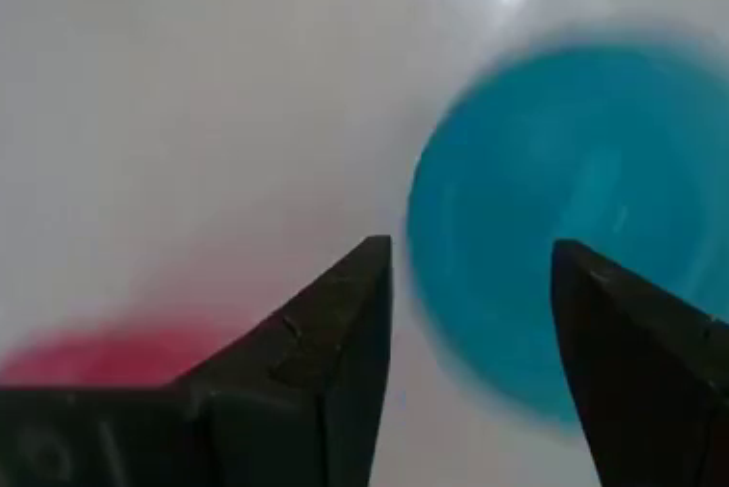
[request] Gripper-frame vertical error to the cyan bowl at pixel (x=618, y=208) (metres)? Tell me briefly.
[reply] It's 0.050 m down.
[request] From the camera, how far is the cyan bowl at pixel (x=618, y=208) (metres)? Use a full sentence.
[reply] In camera coordinates, the cyan bowl has a depth of 0.245 m.
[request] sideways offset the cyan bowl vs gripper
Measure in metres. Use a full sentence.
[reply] The arm's lateral step to align the jaws with the cyan bowl is 0.072 m right.
